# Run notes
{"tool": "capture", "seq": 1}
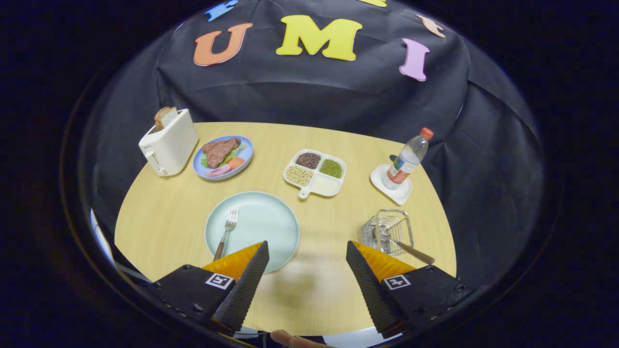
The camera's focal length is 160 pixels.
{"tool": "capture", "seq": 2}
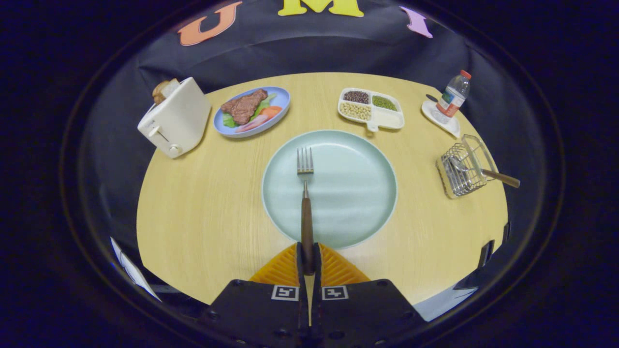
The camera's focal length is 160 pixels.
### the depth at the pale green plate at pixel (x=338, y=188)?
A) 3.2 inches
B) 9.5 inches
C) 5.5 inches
B)

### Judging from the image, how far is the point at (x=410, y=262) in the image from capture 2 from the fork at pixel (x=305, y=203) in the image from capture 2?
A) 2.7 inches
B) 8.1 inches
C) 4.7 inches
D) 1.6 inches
B)

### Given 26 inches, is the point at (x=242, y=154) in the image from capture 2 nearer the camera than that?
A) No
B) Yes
B)

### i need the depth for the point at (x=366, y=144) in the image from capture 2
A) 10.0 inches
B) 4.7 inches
A)

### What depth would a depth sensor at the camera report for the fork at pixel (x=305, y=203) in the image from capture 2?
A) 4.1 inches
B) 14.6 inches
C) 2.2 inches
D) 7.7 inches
D)

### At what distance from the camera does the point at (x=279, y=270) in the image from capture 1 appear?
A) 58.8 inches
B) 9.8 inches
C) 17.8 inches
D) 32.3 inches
B)

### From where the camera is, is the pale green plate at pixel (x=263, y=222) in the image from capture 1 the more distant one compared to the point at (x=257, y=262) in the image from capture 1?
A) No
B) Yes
B)

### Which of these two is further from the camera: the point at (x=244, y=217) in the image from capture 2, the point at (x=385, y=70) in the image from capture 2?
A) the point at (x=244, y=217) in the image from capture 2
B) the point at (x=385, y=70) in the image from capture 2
B)

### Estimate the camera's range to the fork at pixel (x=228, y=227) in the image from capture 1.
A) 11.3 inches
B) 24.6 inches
A)

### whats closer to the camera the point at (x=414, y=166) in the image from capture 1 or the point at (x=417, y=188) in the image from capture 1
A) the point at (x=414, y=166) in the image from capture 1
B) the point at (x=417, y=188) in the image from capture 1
A)

